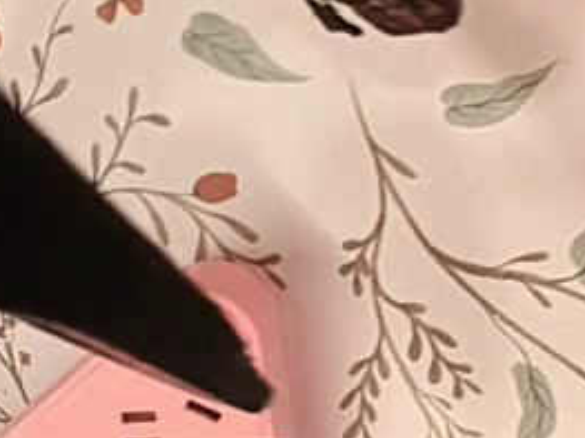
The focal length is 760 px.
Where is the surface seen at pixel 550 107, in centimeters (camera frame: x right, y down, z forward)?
(5.7, -2.4, 15.9)

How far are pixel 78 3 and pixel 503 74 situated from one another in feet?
0.35

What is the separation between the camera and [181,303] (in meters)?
0.07

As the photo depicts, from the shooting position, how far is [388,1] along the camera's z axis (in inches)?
4.26

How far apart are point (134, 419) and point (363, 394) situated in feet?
0.18

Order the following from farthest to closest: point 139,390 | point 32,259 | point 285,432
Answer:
point 285,432, point 139,390, point 32,259

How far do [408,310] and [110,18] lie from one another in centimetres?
10.2

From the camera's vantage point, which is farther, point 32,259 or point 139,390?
point 139,390

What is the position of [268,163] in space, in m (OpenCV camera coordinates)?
(-0.006, -0.013, 0.177)

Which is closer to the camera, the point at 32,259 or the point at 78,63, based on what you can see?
the point at 32,259

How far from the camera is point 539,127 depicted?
6.31 inches

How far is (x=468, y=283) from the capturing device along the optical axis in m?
0.17

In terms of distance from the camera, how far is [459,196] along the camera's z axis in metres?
0.17

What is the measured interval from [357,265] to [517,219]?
0.04m

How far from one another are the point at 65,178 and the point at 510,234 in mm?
132

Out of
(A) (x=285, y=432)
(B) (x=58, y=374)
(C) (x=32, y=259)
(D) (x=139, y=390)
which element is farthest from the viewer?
(B) (x=58, y=374)

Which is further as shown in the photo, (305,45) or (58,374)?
(58,374)

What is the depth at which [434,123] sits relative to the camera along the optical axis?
166 mm

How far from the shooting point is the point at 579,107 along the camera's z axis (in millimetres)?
157

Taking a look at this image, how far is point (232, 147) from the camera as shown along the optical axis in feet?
0.58

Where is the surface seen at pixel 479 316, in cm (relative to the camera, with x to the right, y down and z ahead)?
(4.3, 2.2, 16.9)

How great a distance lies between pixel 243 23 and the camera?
0.17m
